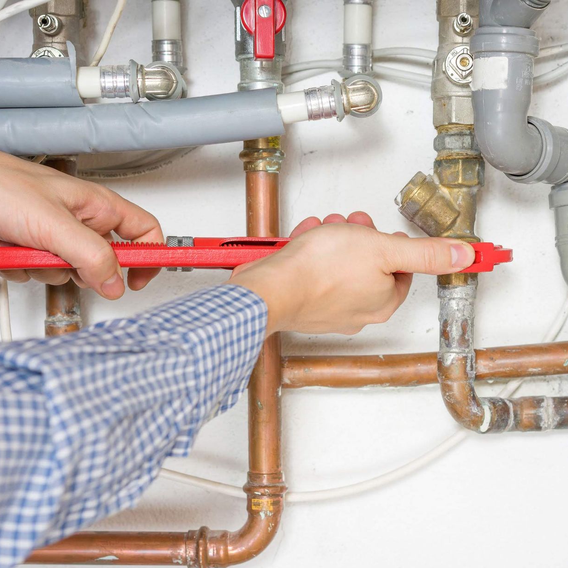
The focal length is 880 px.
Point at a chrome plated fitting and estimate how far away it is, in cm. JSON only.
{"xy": [142, 81], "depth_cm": 72.6}
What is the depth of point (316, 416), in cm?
85.8
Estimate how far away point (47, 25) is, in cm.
76.4
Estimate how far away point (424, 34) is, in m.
0.83
